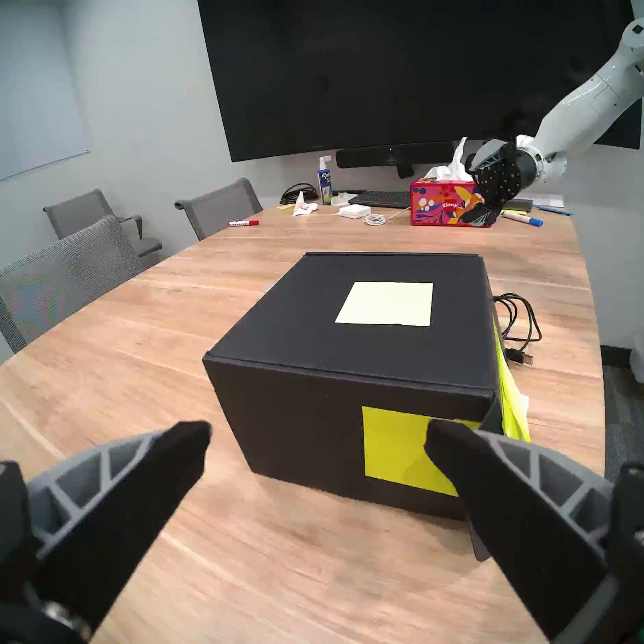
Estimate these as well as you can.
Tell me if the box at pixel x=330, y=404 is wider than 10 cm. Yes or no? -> Yes.
